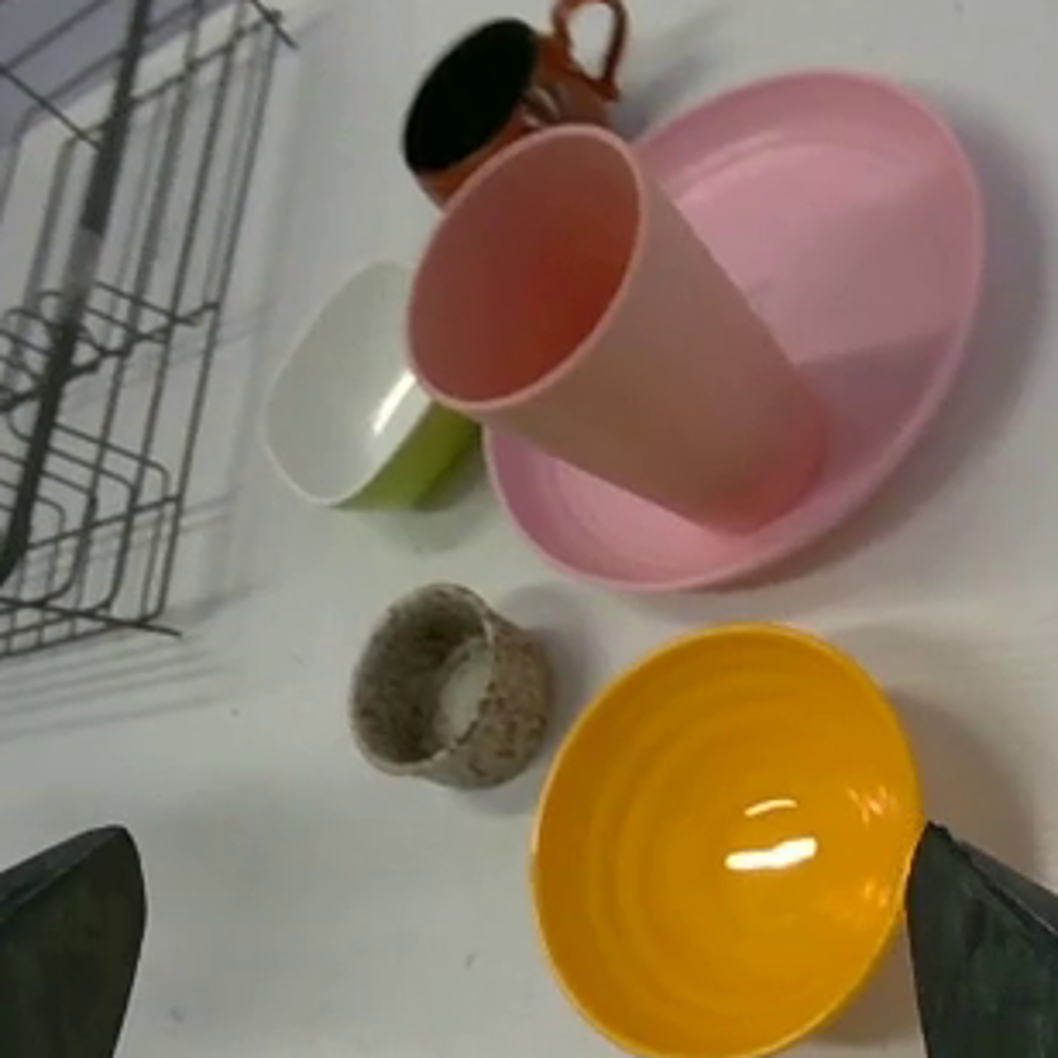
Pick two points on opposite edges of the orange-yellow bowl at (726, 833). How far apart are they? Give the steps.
True size ≈ 12.5 cm
Edge pixels: (574, 998), (880, 692)
Apparent size = √((880 − 574)² + (998 − 692)²) = 433 px
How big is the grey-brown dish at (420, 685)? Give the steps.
True size ≈ 7.1 cm
Edge pixels: (434, 782), (471, 594)
Apparent size = √((471 − 434)² + (782 − 594)²) = 192 px
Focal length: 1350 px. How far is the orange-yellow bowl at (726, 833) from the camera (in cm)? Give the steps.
Distance from the camera = focal length × true size / apparent size = 1350 × 12.5 / 433 = 39.0 cm
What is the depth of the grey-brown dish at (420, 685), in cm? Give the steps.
Distance from the camera = focal length × true size / apparent size = 1350 × 7.1 / 192 = 49.9 cm
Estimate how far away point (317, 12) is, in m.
0.757
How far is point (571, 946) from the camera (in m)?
0.406
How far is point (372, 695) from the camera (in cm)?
51.0
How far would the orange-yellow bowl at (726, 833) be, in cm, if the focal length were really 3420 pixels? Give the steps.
Distance from the camera = focal length × true size / apparent size = 3420 × 12.5 / 433 = 98.7 cm
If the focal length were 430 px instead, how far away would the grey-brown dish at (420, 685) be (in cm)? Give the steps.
Distance from the camera = focal length × true size / apparent size = 430 × 7.1 / 192 = 15.9 cm
